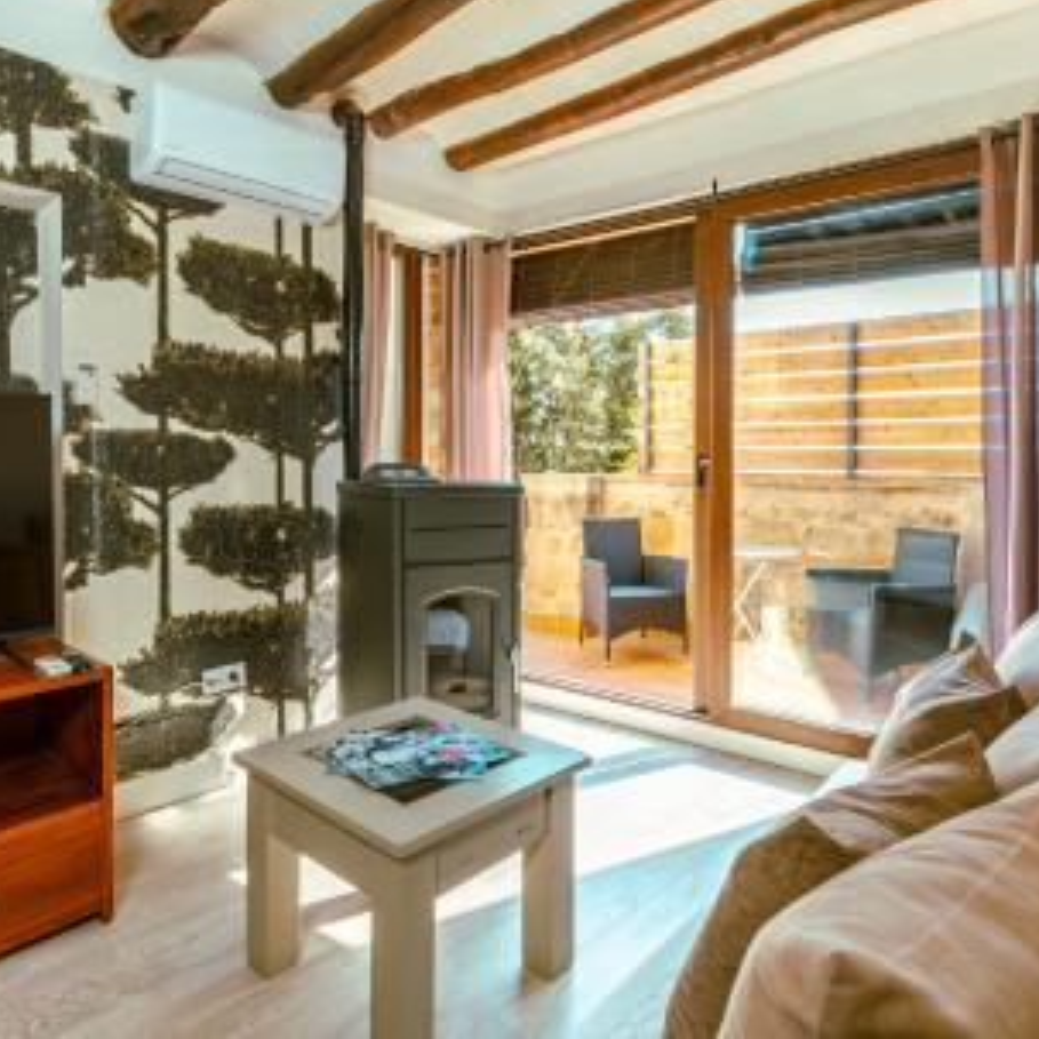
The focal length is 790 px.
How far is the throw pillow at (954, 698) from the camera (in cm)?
127.6
